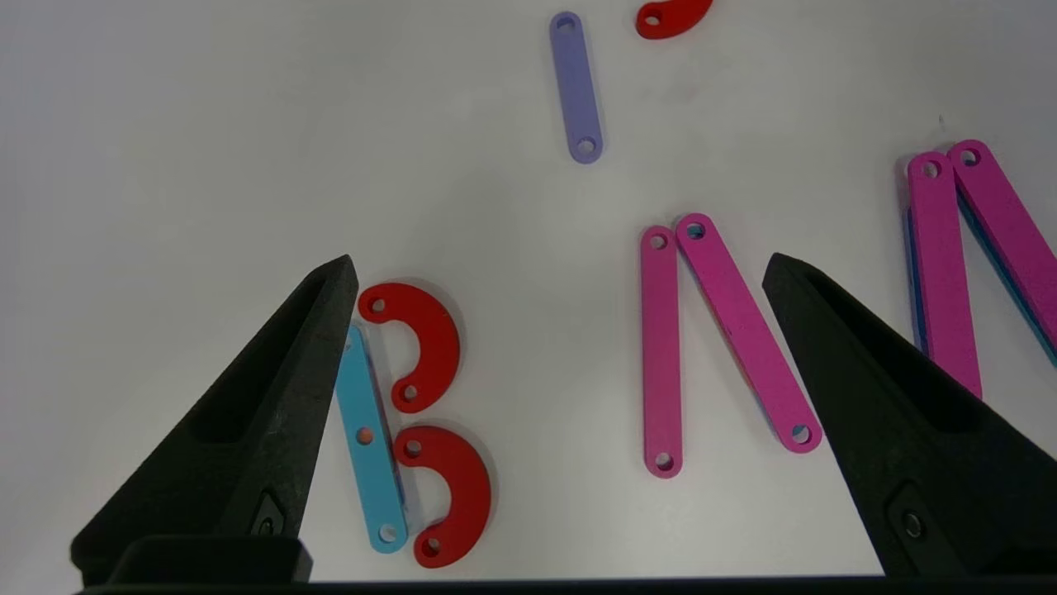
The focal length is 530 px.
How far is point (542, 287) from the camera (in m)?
0.291
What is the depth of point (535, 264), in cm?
29.3
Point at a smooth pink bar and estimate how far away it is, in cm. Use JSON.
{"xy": [934, 197], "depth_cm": 26.5}
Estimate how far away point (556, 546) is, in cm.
27.3
